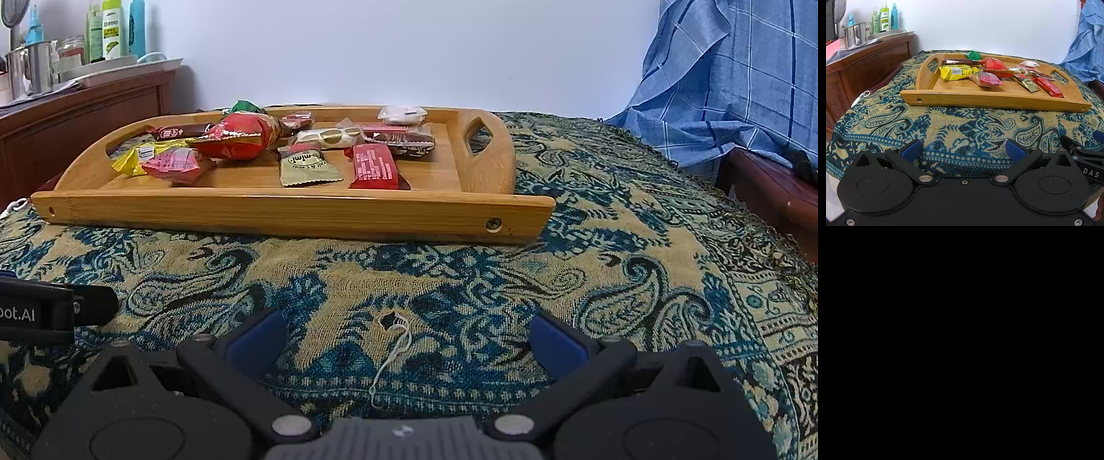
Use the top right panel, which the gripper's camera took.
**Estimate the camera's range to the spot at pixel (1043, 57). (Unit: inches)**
25.4in

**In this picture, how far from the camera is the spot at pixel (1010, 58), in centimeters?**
37.8cm

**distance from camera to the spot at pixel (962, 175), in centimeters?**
12.2cm

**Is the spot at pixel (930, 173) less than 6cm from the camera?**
No

